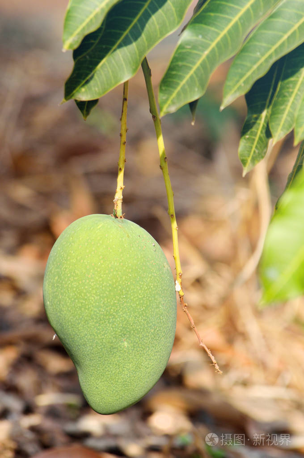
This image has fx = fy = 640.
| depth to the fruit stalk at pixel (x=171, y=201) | 14 in |
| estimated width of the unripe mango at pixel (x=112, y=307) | 3 in |
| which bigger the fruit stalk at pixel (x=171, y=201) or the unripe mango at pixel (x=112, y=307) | The fruit stalk |
